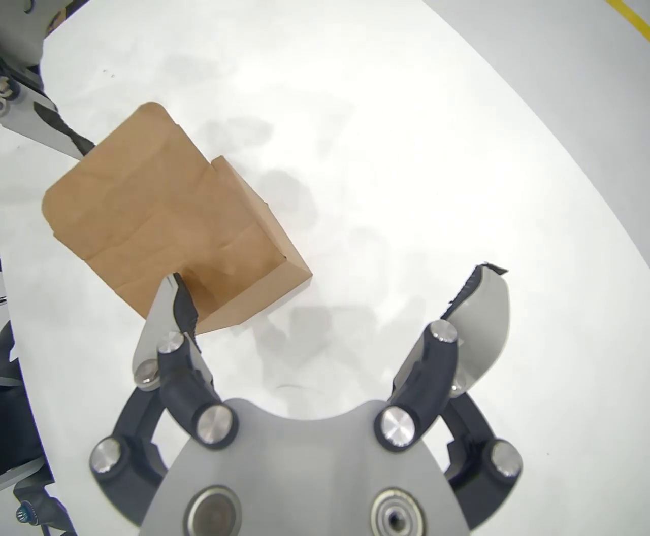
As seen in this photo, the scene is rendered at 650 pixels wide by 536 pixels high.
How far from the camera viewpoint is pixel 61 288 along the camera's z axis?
26.7 cm

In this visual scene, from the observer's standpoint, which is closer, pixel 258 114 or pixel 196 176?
pixel 196 176

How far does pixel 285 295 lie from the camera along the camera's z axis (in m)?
0.216

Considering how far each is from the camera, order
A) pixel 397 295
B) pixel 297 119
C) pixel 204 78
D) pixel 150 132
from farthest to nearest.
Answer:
pixel 204 78 → pixel 297 119 → pixel 397 295 → pixel 150 132

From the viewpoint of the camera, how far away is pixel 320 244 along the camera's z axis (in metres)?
0.217

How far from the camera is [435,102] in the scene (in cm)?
21.6

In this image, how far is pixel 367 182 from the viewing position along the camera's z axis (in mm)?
217

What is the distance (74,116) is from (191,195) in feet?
1.110

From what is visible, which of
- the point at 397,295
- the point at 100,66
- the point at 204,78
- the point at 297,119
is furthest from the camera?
the point at 100,66

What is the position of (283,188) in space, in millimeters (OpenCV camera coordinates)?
(-27, -67, 232)

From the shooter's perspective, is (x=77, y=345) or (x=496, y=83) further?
(x=77, y=345)

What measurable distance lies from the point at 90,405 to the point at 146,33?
1.488 ft

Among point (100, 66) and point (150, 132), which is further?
point (100, 66)

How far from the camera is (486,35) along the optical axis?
0.215 metres

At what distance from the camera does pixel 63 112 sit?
0.307 m

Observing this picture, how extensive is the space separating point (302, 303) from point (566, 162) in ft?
0.838

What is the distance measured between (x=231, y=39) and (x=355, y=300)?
0.325 m

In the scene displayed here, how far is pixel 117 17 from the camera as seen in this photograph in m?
0.318

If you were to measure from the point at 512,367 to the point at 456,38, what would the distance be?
30.3 cm

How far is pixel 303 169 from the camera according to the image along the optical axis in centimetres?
23.1

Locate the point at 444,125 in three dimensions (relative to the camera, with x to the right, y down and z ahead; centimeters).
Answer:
(11.9, -12.0, 21.1)

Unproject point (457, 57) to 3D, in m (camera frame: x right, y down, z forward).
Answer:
(0.140, -0.193, 0.218)

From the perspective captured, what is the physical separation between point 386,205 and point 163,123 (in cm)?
16.7
